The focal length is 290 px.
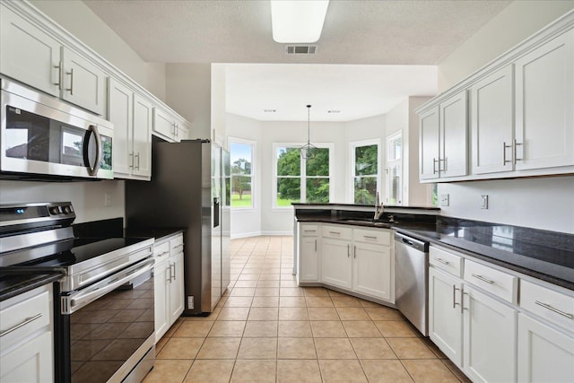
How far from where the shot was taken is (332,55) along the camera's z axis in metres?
2.99

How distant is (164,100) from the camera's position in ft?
12.5

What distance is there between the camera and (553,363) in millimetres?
1225

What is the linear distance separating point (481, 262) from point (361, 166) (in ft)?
20.5

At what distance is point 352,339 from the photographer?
97.0 inches

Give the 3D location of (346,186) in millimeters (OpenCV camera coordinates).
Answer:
(1629, -147, 8055)

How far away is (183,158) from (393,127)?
534 cm

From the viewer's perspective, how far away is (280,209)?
7996 mm

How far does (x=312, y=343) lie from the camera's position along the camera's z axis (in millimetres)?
2391

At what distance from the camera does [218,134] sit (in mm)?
4219

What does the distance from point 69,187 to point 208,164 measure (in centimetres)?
115

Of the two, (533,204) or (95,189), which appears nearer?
(533,204)

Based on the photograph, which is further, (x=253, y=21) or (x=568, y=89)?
(x=253, y=21)

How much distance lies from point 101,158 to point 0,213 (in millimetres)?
571

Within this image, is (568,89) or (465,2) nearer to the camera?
(568,89)

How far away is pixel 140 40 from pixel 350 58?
206 centimetres

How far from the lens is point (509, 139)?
1883mm

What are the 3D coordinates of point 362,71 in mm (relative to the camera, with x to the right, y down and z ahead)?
(1197, -1897, 4656)

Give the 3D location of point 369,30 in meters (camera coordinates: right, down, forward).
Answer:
(0.71, -1.38, 2.54)

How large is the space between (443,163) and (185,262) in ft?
8.52

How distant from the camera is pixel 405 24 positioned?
8.00ft

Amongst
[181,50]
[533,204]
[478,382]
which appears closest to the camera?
[478,382]

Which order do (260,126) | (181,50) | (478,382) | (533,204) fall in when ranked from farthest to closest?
1. (260,126)
2. (181,50)
3. (533,204)
4. (478,382)
